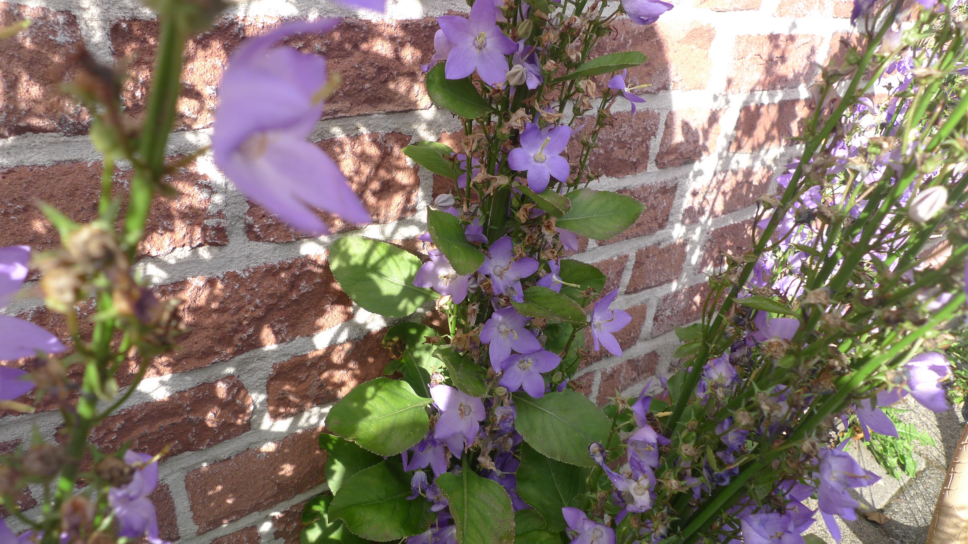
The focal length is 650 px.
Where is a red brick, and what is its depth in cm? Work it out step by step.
Location: (344, 50)
Edge pixels: (117, 56), (428, 59)
Size in pixels = sqrt((428 - 117)^2 + (59 - 56)^2) = 311 px
Physical size: about 16.5 cm
Distance from the camera = focal length * physical size / size in pixels = 650 * 16.5 / 311 = 34.5 cm
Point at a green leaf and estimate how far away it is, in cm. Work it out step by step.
Location: (378, 276)
Edge pixels: (330, 246), (422, 303)
Size in pixels = sqrt((422 - 330)^2 + (303 - 246)^2) = 108 px
Physical size: about 6.3 cm
Distance from the camera = focal length * physical size / size in pixels = 650 * 6.3 / 108 = 37.9 cm
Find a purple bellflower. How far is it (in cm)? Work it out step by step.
Location: (280, 132)
Edge pixels: (257, 39), (305, 230)
Size in pixels = sqrt((305 - 257)^2 + (230 - 39)^2) = 197 px
Physical size: about 4.2 cm
Distance from the camera = focal length * physical size / size in pixels = 650 * 4.2 / 197 = 13.9 cm
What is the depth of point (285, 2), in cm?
32.1
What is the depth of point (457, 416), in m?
0.382
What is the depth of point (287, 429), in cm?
41.7
